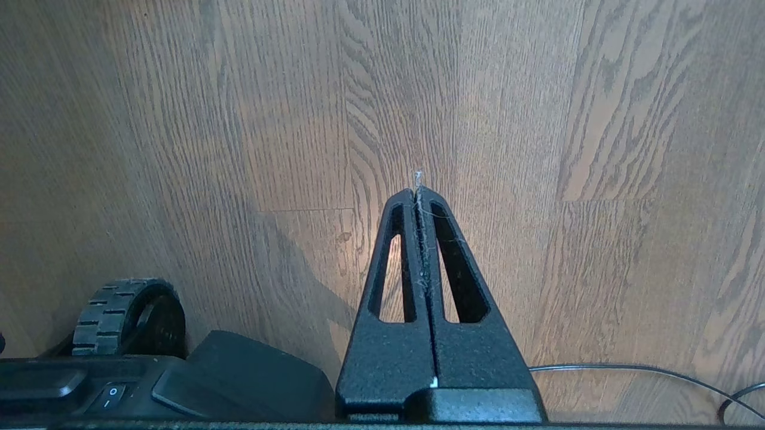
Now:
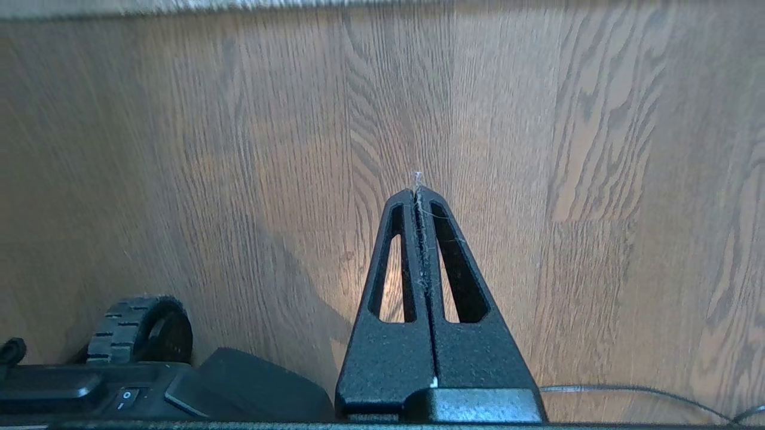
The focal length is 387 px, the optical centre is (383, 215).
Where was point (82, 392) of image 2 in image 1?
[64, 391]
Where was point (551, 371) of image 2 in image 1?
[553, 350]
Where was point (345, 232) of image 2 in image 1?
[341, 212]
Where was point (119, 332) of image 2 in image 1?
[105, 320]
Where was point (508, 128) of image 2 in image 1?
[520, 99]
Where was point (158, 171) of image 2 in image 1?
[136, 146]
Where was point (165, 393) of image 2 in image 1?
[152, 391]
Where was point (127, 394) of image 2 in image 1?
[113, 390]
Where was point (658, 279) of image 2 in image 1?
[671, 260]
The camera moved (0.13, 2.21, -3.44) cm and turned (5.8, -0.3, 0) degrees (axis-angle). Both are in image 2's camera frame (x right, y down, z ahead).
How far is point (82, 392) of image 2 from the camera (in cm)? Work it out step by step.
Same point in image 1: (64, 391)
Lens distortion: small
Corrected for the turn = (64, 391) rotated by (-5.8, 0.3, 0) degrees = (50, 440)
Shift in y = 440 - 392 = 48 px
Pixels from centre = 440 - 215 = 225 px
Depth = (focal length × move down - pixels from centre × move ahead) / shift = (387 × 2.21 - 225 × (-3.44)) / 48 = (855.27 - (-774)) / 48 = 1629.27 / 48 = 33.9 cm
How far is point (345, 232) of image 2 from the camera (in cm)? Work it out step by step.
Same point in image 1: (341, 212)
Lens distortion: small
Corrected for the turn = (341, 212) rotated by (-5.8, 0.3, 0) degrees = (343, 251)
Shift in y = 251 - 232 = 19 px
Pixels from centre = 251 - 215 = 36 px
Depth = (focal length × move down - pixels from centre × move ahead) / shift = (387 × 2.21 - 36 × (-3.44)) / 19 = (855.27 - (-123.84)) / 19 = 979.11 / 19 = 51.5 cm
